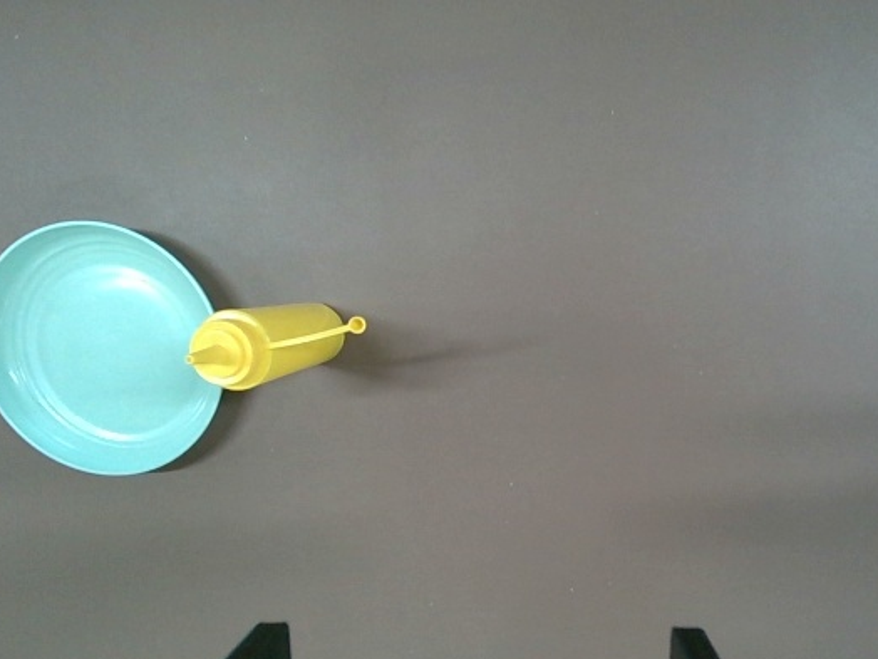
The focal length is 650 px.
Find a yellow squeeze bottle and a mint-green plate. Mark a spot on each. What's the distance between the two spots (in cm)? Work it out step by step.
Yellow squeeze bottle: pixel (247, 347), depth ≈ 37.6 cm
Mint-green plate: pixel (94, 311), depth ≈ 51.4 cm
Gap across the image ≈ 18.9 cm
Depth gap = 51.4 − 37.6 = 13.8 cm
Distance = √(gap across the image² + depth gap²) = √(18.9² + 13.8²) = 23.4 cm
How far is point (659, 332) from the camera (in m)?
0.504
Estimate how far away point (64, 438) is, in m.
0.525
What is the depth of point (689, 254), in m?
0.492
